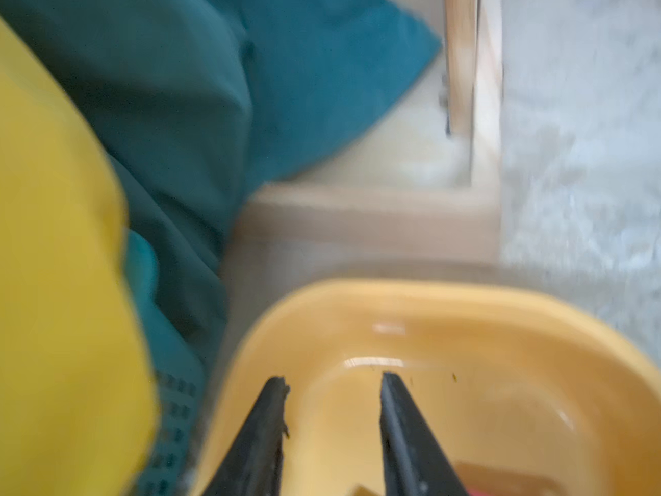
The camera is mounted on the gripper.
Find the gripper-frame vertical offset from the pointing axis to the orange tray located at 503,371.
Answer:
Shift 2.2 inches down.
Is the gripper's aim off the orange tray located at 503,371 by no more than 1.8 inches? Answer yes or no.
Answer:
No
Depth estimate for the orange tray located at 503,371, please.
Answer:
That's 6.6 inches.
